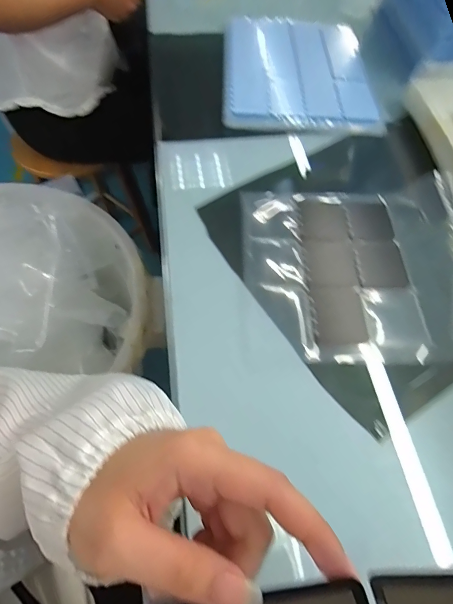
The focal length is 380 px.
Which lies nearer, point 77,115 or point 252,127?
point 252,127

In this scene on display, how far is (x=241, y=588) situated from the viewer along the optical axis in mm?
158

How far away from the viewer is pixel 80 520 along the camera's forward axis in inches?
6.54

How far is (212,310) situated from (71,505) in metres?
0.214

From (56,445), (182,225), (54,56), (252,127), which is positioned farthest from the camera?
(54,56)

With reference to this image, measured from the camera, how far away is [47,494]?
0.172 metres

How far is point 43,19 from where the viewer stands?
619 mm

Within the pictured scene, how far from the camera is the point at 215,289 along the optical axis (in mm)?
369

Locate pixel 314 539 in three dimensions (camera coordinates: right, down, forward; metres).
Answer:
(0.036, 0.096, 0.155)

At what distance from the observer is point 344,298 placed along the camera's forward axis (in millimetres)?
367

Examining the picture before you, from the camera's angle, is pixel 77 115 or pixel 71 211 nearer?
pixel 71 211

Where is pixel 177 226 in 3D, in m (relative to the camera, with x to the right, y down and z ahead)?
(-0.051, -0.078, 0.399)

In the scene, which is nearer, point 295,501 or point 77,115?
point 295,501

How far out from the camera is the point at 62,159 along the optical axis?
875 millimetres

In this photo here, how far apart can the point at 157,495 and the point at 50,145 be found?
0.867 meters

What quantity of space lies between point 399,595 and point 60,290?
62.3cm

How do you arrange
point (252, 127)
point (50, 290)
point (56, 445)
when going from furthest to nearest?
point (50, 290) → point (252, 127) → point (56, 445)

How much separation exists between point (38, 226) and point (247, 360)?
0.473 metres

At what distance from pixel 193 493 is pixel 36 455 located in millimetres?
76

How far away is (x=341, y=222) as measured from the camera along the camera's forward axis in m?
0.409

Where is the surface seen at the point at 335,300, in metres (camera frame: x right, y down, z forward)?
(0.104, -0.001, 0.365)

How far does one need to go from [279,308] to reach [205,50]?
1.630ft

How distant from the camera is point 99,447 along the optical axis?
184 mm
